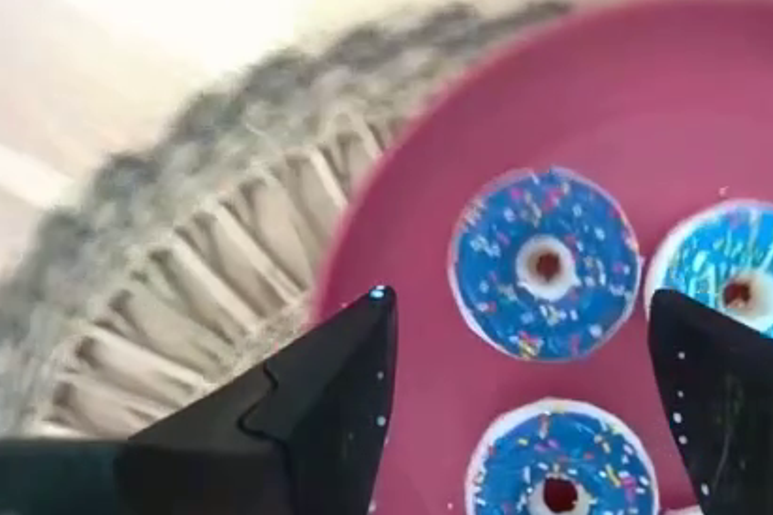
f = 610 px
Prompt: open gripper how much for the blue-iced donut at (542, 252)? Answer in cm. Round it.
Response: Approximately 5 centimeters.

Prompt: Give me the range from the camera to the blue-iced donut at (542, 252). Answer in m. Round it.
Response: The blue-iced donut at (542, 252) sits about 0.16 meters away.

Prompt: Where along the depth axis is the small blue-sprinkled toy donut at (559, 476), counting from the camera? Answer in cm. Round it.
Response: I'd estimate 16 centimeters.

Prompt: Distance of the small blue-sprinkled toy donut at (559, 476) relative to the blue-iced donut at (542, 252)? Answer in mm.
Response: 58 millimeters

